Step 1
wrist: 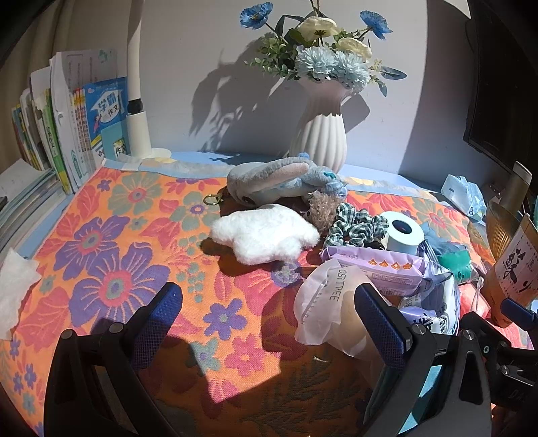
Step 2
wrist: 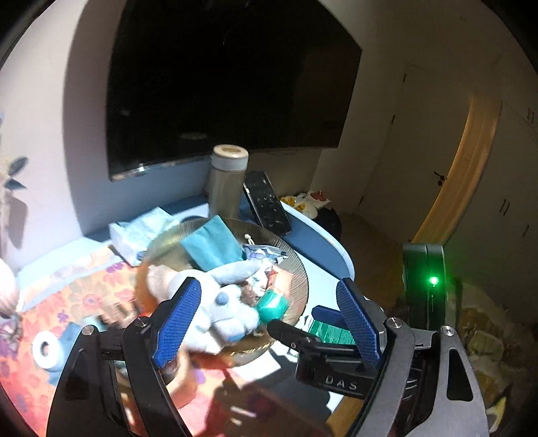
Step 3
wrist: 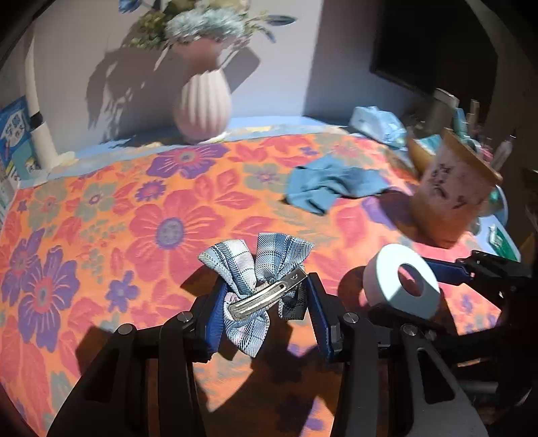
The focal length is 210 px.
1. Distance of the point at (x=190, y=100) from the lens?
23.8 centimeters
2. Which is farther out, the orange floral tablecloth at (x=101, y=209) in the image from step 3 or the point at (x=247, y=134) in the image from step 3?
The point at (x=247, y=134) in the image from step 3
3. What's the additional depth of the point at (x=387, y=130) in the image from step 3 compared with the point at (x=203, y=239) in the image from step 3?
17.4 centimeters
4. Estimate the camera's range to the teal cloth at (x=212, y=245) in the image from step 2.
38.2 centimeters
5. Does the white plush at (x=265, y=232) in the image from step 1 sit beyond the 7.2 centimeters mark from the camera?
Yep
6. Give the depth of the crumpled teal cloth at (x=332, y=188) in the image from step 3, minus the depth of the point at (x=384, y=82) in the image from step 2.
-102.7 centimeters
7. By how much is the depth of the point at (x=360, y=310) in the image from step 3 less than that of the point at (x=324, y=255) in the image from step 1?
2.3 centimeters
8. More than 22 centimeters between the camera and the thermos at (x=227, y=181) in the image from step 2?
Yep
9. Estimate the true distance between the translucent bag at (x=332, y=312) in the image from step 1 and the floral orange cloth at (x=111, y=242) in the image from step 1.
23.3 centimeters
